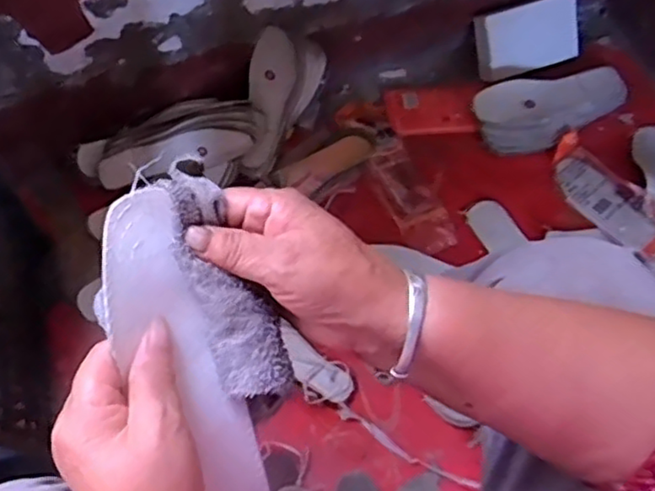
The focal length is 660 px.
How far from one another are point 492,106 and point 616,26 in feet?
1.022

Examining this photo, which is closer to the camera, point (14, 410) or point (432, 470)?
point (14, 410)

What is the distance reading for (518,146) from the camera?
106.5 centimetres

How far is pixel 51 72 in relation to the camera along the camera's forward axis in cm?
79.6

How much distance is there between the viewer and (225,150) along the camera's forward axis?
3.084 feet

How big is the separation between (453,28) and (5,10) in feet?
2.273

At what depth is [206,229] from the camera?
33.6cm

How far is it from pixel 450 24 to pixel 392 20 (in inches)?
4.44

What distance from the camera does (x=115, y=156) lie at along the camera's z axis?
2.969ft

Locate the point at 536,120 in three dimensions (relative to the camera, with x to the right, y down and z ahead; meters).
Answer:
(0.313, -0.191, 1.059)

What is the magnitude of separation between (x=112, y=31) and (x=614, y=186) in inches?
29.34

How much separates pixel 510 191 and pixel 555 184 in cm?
7.9

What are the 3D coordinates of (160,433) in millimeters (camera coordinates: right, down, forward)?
(-75, 84, 288)

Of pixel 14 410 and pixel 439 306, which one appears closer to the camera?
pixel 439 306

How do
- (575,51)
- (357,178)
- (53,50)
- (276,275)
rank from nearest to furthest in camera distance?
1. (276,275)
2. (53,50)
3. (357,178)
4. (575,51)

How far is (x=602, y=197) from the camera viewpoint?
1.026 metres

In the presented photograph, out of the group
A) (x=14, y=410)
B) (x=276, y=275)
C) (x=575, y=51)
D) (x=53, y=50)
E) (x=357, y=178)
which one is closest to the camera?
(x=276, y=275)

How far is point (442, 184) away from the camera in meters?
1.015

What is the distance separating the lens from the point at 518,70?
1.103m

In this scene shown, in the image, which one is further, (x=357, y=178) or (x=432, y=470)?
(x=357, y=178)

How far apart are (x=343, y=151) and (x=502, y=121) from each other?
0.253m

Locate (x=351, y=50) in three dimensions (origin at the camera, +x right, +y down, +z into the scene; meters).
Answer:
(0.035, -0.299, 1.023)

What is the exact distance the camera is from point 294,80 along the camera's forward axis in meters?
0.948
